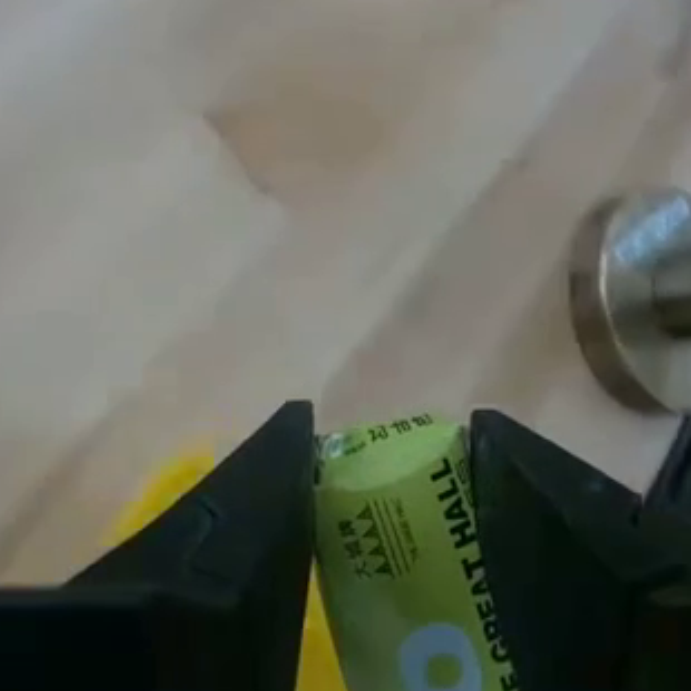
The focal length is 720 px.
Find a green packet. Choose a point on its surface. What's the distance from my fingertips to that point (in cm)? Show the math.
Where the fingertips would meet: at (394, 439), depth ≈ 11.0 cm
Green packet: at (386, 533), depth ≈ 9.1 cm
Ahead = object depth - fingertip depth = 9.1 - 11.0 = -1.9 cm
Right of the fingertips ≈ -0.3 cm
Down from the fingertips ≈ 0.9 cm
Straight-line distance = √(ahead² + right² + down²) = √((-1.9)² + (-0.3)² + 0.9²) = 2.1 cm
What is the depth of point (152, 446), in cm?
21.1
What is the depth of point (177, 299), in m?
0.221
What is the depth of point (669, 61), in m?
0.369
